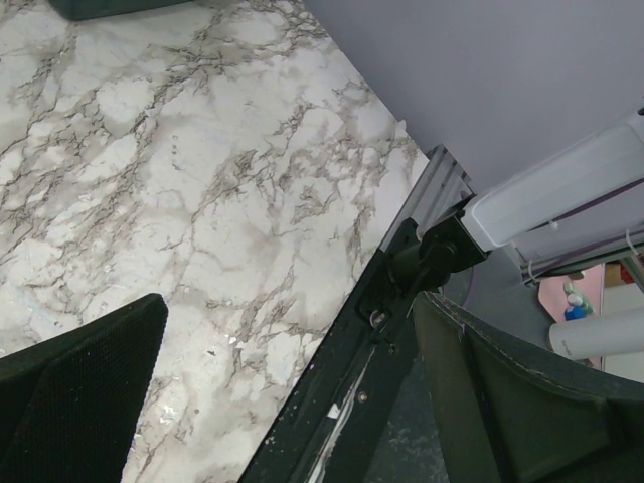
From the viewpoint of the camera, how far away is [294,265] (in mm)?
510

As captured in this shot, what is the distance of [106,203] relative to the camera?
397 millimetres

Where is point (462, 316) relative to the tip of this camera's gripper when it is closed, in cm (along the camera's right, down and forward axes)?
(4.9, 0.0, -3.2)

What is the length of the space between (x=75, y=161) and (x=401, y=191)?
462mm

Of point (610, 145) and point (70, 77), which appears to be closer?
point (610, 145)

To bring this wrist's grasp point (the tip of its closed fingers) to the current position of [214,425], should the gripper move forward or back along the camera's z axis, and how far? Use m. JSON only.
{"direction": "forward", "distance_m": 0.243}

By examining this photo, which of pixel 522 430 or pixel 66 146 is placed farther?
pixel 66 146

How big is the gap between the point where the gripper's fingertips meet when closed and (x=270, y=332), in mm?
324

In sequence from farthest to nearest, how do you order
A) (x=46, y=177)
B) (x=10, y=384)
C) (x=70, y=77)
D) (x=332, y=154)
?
(x=332, y=154) → (x=70, y=77) → (x=46, y=177) → (x=10, y=384)

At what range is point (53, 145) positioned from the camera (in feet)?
1.26

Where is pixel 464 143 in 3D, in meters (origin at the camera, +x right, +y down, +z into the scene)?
(0.254, -0.175, 0.786)

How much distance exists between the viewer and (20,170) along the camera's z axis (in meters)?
0.36

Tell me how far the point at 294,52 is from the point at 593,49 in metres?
0.42

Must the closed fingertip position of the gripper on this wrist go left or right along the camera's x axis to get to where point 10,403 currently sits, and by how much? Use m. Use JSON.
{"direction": "left", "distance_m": 0.040}

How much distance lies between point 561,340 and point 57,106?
84.8cm

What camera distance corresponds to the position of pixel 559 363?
0.284 ft

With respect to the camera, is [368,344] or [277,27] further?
[277,27]

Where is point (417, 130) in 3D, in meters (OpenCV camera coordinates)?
(0.171, -0.200, 0.791)

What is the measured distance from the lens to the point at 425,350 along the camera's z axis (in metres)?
0.14

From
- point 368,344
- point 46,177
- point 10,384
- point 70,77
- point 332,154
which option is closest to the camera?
point 10,384

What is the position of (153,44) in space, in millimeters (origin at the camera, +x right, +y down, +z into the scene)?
(-192, -224, 490)

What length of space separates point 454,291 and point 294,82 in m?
0.40

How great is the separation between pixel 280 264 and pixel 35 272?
24.0 centimetres

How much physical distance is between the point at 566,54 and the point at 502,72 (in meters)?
0.09

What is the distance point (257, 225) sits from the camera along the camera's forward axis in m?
0.50

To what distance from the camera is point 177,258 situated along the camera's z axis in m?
0.42

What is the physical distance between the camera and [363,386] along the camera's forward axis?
509mm
